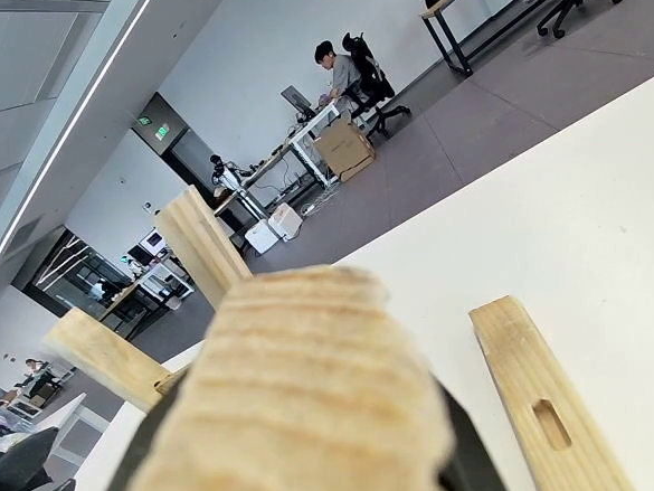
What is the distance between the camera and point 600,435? Close to 17.7 cm.
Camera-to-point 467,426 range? Somewhere near 6.6 cm.
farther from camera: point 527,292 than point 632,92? No.
